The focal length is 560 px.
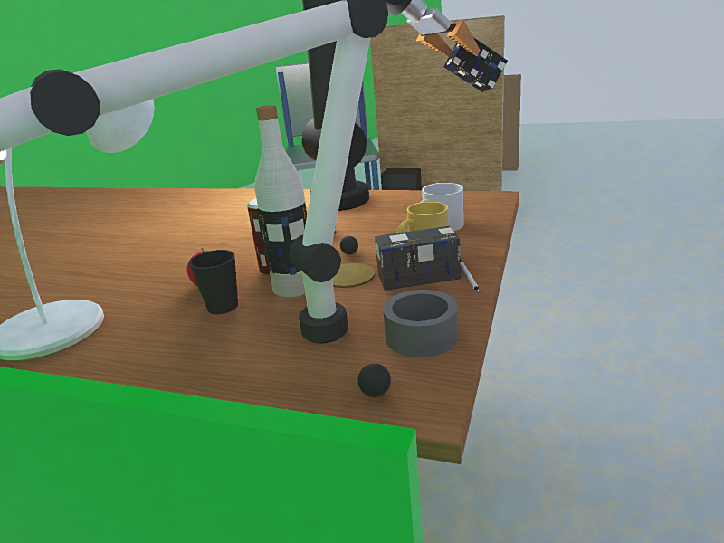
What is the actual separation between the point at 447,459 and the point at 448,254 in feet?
1.263

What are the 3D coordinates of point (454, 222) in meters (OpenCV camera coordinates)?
(0.186, -0.099, 1.112)

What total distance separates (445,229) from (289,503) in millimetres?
642

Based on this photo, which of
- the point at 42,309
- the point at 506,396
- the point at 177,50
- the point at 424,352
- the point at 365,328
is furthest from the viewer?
the point at 506,396

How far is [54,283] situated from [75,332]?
10.98 inches

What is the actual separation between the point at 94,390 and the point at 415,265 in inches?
23.19

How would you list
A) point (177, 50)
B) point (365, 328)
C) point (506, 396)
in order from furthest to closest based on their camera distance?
point (506, 396)
point (365, 328)
point (177, 50)

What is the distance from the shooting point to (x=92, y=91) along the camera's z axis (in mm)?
474

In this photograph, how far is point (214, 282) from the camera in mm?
858

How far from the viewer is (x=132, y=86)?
0.506m

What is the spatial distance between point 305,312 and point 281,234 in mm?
147

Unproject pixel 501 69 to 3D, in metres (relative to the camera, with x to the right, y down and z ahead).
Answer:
(0.353, -0.510, 1.401)

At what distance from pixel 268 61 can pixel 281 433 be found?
1.403ft

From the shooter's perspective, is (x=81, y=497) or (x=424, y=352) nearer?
(x=81, y=497)

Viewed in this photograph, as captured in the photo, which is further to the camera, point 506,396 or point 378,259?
point 506,396

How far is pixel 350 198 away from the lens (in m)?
1.287

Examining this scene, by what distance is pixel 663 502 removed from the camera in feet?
4.095

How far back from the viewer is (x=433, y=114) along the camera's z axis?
252.7 centimetres

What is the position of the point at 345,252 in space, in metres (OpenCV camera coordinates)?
(-0.032, -0.035, 1.048)

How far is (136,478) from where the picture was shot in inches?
15.75

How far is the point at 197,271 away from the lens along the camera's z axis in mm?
850

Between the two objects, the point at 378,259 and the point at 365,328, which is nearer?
the point at 365,328

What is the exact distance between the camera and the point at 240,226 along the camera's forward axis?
1.261 metres
